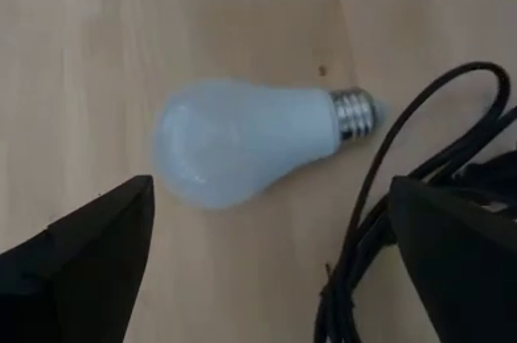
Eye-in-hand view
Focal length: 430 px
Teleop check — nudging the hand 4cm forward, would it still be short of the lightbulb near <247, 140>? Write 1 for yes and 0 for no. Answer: 1
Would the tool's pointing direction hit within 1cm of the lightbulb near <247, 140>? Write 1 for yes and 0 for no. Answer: 0
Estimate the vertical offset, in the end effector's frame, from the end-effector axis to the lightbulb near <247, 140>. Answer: 2.1cm down
